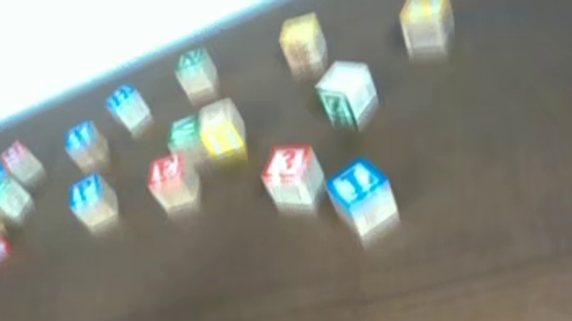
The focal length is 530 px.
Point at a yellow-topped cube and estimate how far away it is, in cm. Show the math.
Pixel: (222, 126)
Edge pixels: (218, 101), (225, 156)
Size in pixels = √((225 - 218)² + (156 - 101)²) = 55 px
Physical size ≈ 4.7 cm
Distance = focal length × physical size / size in pixels = 530 × 4.7 / 55 = 45.3 cm
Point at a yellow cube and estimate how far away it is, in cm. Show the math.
Pixel: (427, 25)
Edge pixels: (401, 25), (452, 20)
Size in pixels = √((452 - 401)² + (25 - 20)²) = 51 px
Physical size ≈ 3.9 cm
Distance = focal length × physical size / size in pixels = 530 × 3.9 / 51 = 40.5 cm
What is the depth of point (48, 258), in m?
0.49
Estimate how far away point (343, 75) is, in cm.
40.2
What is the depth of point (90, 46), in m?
0.65
